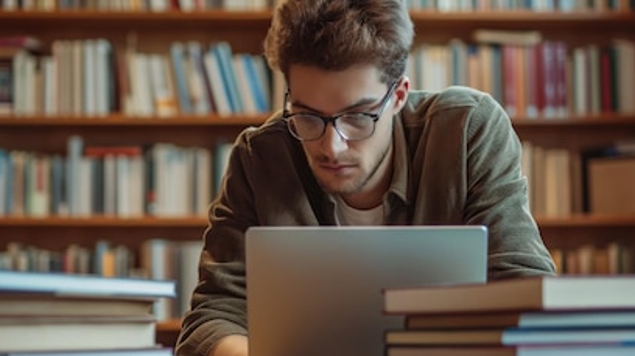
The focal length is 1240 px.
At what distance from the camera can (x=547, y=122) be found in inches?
172

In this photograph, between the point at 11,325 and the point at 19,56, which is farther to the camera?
the point at 19,56

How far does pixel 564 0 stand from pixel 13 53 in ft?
6.40

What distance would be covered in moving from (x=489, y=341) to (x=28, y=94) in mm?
3482

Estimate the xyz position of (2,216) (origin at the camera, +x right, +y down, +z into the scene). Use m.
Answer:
(-1.07, 0.13, 4.20)

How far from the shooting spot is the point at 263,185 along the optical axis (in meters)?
2.09

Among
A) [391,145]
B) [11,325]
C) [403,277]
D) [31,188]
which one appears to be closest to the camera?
[11,325]

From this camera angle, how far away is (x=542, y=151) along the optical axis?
4408mm

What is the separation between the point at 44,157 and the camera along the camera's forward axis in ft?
14.3

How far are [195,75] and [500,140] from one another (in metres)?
2.36

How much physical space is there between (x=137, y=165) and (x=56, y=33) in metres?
0.61

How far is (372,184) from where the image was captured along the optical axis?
2.08 meters

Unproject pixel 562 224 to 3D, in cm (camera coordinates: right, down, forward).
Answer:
(86, 16, 437)

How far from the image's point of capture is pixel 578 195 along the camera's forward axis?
441cm

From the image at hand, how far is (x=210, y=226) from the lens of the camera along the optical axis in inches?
84.5

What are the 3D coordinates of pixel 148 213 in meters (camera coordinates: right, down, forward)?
(-0.59, 0.12, 4.31)

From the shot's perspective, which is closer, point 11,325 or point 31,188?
point 11,325

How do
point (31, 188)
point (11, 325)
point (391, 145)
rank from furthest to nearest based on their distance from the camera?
1. point (31, 188)
2. point (391, 145)
3. point (11, 325)

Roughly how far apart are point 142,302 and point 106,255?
3200 mm

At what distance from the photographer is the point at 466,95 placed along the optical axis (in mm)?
2140

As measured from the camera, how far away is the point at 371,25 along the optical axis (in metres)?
1.88

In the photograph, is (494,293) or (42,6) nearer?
(494,293)

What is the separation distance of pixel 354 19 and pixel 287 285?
0.59 m
